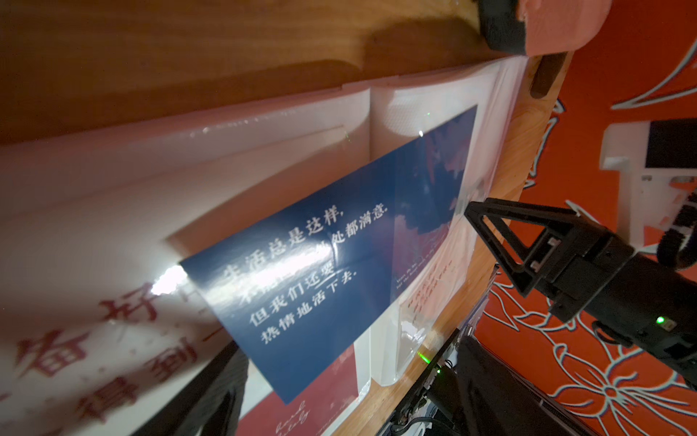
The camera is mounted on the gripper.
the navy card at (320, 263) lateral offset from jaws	left 14 mm
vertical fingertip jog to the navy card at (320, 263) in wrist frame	up 24 mm
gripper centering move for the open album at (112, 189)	left 56 mm and up 67 mm
